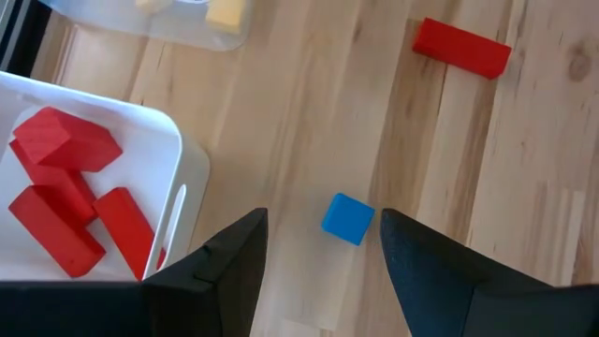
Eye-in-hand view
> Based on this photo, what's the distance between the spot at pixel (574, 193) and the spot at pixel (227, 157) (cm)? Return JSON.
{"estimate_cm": 29.6}
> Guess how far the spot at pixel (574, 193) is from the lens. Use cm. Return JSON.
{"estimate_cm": 25.3}
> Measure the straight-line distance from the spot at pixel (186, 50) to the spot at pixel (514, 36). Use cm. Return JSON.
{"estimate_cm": 29.4}
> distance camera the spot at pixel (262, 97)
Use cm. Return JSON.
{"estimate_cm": 26.8}
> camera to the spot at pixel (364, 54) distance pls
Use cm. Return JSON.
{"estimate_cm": 26.9}
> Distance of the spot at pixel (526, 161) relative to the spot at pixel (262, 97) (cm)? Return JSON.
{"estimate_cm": 23.4}
